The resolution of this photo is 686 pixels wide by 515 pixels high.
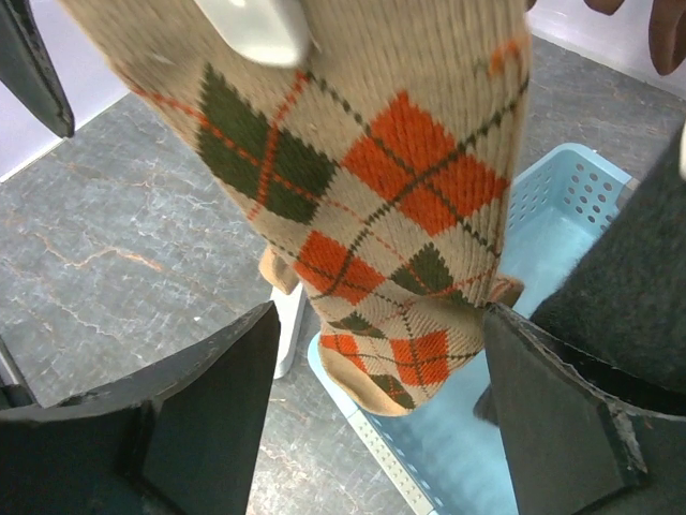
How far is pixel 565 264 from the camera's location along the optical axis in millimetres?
423

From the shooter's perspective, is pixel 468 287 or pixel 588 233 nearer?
pixel 468 287

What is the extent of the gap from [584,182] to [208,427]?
0.41m

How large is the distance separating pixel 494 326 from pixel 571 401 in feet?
0.17

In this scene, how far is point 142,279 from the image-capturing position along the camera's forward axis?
0.52 meters

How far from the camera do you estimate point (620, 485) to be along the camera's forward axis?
0.195 feet

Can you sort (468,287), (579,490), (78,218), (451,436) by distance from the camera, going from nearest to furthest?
(579,490), (468,287), (451,436), (78,218)

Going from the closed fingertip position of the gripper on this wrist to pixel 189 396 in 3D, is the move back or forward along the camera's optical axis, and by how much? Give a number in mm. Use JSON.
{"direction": "back", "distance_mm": 65}

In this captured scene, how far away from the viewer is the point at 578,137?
1.612 feet

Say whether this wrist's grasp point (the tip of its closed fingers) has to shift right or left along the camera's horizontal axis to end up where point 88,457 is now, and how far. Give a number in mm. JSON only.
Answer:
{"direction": "left", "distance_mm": 42}

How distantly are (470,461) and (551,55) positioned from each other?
1.606 ft

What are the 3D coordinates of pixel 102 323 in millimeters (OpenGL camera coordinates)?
(-249, -69, -505)

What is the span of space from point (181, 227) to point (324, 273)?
1.450 feet

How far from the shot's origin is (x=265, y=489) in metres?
0.39

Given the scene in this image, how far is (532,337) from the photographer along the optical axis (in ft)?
0.35

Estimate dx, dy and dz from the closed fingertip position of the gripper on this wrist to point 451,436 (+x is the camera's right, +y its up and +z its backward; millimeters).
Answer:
(78, -129, -224)

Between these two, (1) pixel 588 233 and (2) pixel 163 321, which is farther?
(2) pixel 163 321

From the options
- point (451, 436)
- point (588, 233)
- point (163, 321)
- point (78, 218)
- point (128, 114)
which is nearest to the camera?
point (451, 436)

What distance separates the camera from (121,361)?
1.568ft

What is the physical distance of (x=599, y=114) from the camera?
50.0 cm

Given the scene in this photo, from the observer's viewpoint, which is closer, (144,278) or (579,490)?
(579,490)

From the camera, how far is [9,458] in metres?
0.05

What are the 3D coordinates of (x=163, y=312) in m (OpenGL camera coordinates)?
(-0.184, -0.057, -0.496)

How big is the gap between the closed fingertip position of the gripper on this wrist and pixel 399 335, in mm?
25

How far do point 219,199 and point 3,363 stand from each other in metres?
0.28

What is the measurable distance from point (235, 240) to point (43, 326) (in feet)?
0.72

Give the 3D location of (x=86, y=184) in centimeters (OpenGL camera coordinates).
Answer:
(-32.4, 9.3, -61.7)
